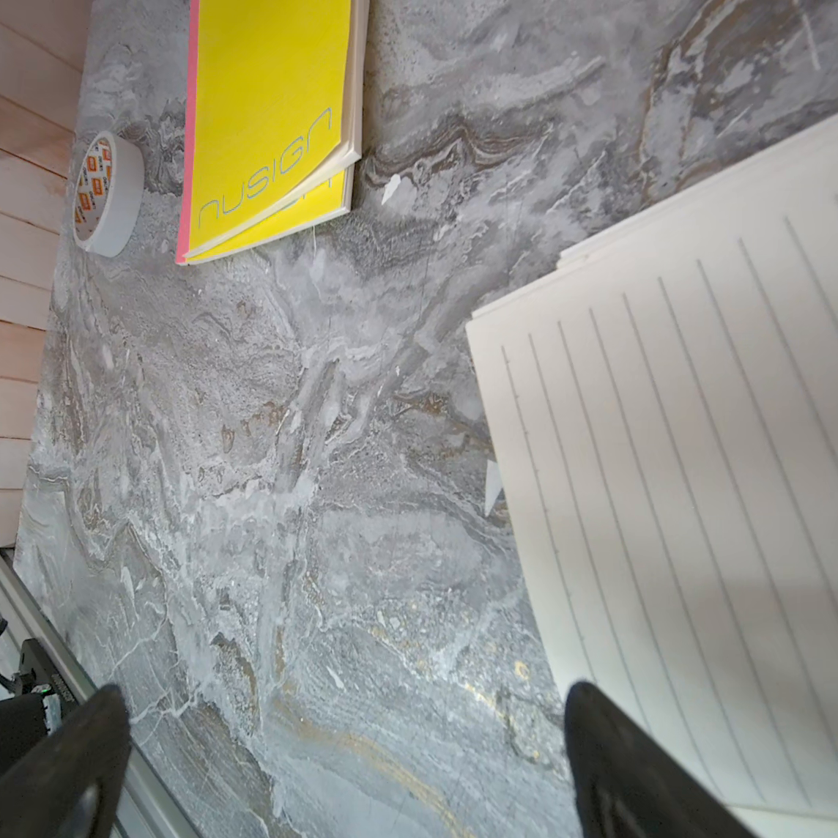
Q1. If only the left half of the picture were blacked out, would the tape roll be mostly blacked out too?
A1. yes

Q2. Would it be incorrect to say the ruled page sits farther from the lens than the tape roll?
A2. yes

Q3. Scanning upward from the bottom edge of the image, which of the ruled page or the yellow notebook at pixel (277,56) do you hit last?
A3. the yellow notebook

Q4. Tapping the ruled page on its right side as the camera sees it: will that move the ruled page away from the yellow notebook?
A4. no

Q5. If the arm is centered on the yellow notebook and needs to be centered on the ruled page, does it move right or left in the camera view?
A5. right

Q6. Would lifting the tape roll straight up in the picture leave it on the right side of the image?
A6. no

